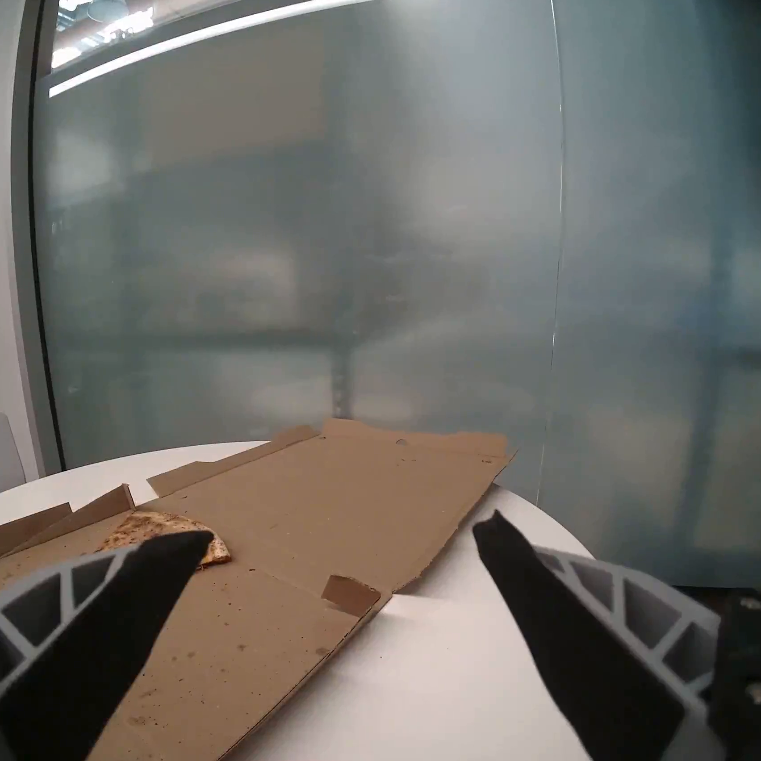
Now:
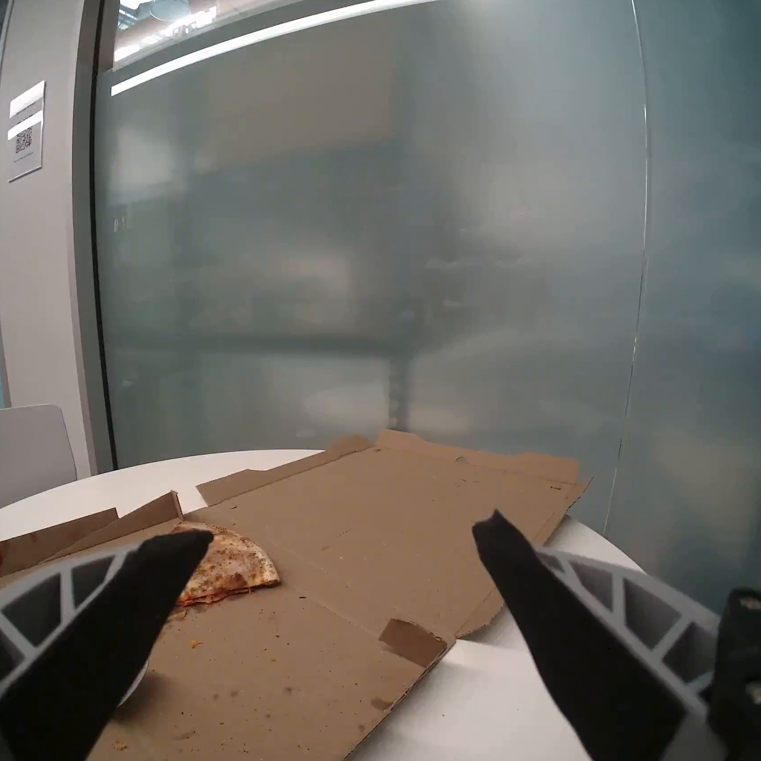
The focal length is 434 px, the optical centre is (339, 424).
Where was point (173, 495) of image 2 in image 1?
[125, 488]
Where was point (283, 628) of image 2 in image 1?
[235, 597]
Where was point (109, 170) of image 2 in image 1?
[49, 173]
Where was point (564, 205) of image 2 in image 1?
[486, 200]
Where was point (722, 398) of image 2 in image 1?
[640, 372]
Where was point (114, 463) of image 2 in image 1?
[62, 465]
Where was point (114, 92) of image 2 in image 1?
[52, 93]
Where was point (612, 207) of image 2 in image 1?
[531, 200]
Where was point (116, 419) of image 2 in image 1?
[63, 423]
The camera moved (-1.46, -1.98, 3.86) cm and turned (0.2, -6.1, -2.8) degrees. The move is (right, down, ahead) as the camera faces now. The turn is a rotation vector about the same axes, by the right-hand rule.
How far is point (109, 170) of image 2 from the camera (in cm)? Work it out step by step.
In image 1: (49, 173)
Lens distortion: too large to triangulate
Depth by eye ≈ 111.8 cm
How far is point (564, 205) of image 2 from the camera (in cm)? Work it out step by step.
In image 1: (486, 200)
Lens distortion: too large to triangulate
Depth by eye ≈ 70.4 cm
